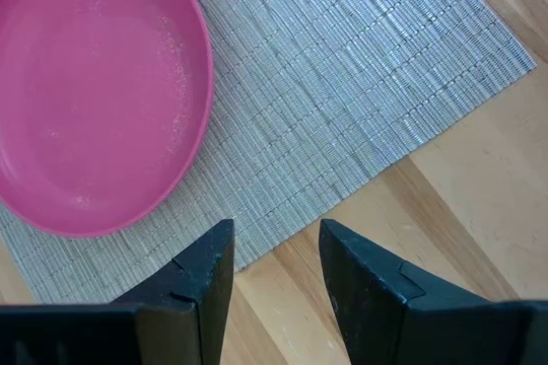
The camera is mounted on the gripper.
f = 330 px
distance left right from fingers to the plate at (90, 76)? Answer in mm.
left by 127
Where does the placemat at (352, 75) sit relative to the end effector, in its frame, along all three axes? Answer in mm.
right by 47; up by 46; forward by 106
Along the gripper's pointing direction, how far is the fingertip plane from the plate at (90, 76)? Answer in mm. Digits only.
152
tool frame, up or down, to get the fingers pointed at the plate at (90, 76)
up
